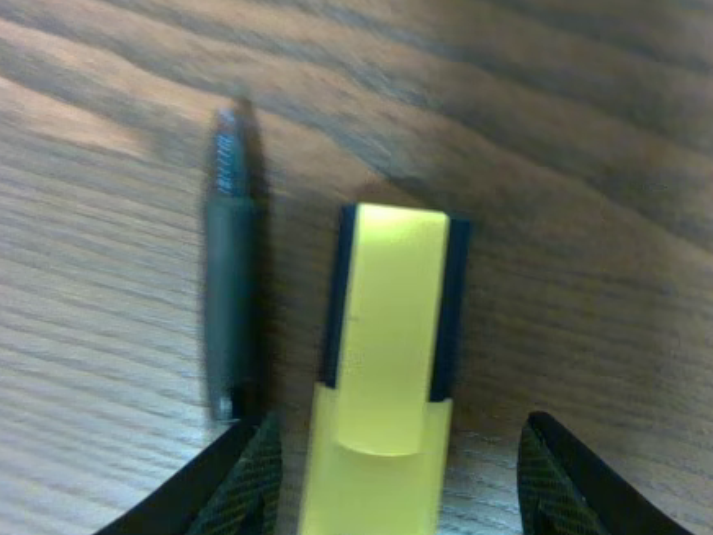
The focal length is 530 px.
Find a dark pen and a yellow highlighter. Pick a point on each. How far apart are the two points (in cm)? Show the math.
Dark pen: at (233, 355), depth: about 9.8 cm
Yellow highlighter: at (381, 414), depth: about 9.0 cm
Difference in the image plane: about 2.9 cm
Depth difference = 9.8 - 9.0 = 0.8 cm
Total distance = sqrt(difference in the image plane^2 + depth difference^2) = sqrt(2.9^2 + 0.8^2) = 3.0 cm
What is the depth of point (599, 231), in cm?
10.4
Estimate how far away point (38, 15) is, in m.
0.110
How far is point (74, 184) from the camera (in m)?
0.110
